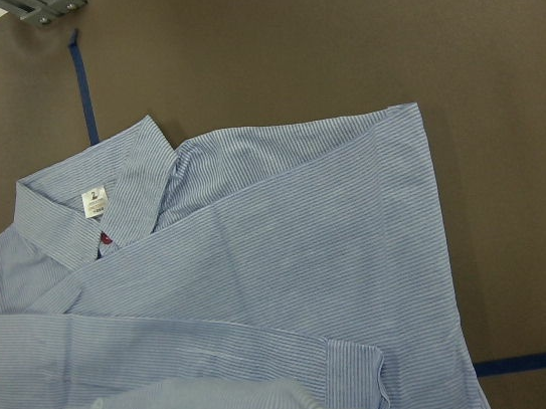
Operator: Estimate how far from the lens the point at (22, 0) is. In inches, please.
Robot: approximately 15.6 inches
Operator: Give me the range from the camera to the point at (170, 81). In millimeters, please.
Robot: approximately 398 millimeters
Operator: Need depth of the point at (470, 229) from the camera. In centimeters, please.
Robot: approximately 31.6 centimeters
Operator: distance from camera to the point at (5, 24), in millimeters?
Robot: approximately 459 millimeters
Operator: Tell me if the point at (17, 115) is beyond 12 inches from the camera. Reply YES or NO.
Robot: YES
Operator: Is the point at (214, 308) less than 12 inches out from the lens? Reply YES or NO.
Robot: NO
